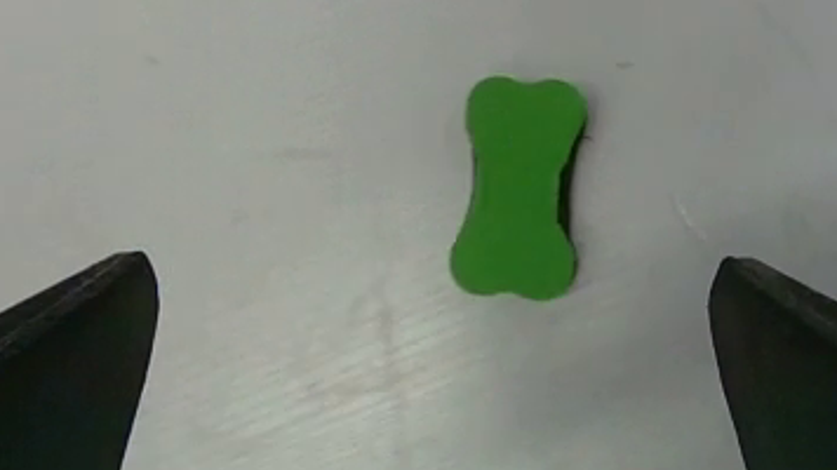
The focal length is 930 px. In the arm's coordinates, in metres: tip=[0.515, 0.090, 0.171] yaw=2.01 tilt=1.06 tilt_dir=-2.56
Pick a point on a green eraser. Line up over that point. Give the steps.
Green eraser: at (513, 247)
Spot straight below the gripper: (534, 288)
Gap right in the picture: about -0.006 m
Gap up in the picture: about 0.013 m
Picture right, in the arm's axes = (cos(yaw), sin(yaw)) = (cos(2.01), sin(2.01)) = (-0.425, 0.905)
Picture up, in the arm's axes = (-sin(yaw), cos(yaw)) = (-0.905, -0.425)
Move = gap right * picture right + gap up * picture up = -0.006 * (-0.425, 0.905) + 0.013 * (-0.905, -0.425) = (-0.009, -0.011) m
Goal = tip + move = (0.515, 0.090) + (-0.009, -0.011) = (0.506, 0.079) m
Distance to move = sqrt((-0.009)^2 + (-0.011)^2) = 0.014 m
Lined up before the move (within 0.02 m)? 0.014 < 0.02, so yes
